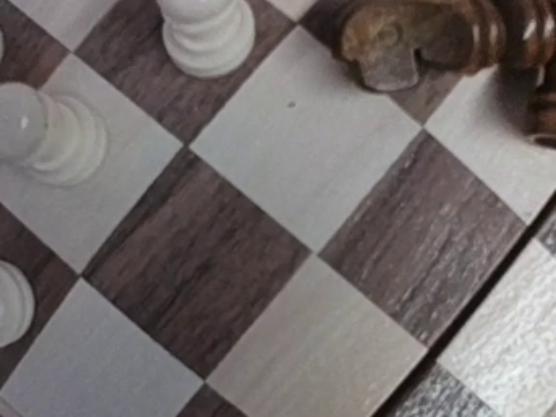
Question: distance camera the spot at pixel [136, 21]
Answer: 9.9cm

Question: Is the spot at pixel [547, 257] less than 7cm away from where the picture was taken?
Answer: nope

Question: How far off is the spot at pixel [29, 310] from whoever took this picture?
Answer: 9.4cm

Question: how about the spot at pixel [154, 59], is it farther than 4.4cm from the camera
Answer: yep

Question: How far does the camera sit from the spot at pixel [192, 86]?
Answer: 9.8cm

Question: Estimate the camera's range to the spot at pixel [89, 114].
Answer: 9.1cm

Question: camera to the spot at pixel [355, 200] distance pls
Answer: 9.8cm

